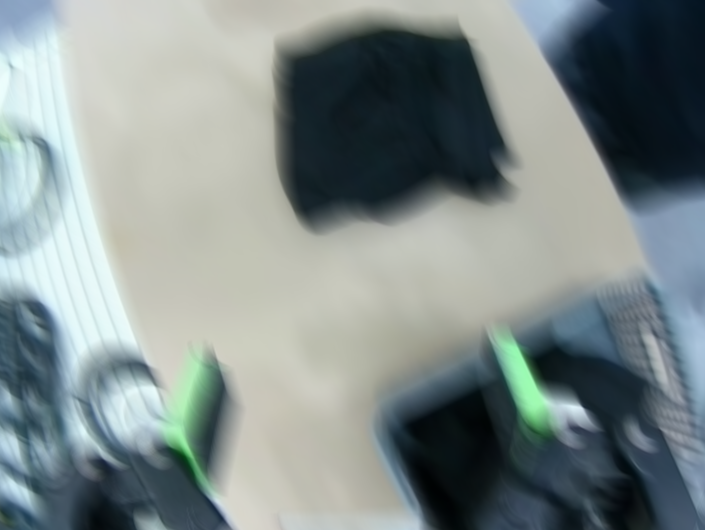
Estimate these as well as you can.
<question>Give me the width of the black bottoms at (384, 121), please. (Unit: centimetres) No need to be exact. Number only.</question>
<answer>24</answer>
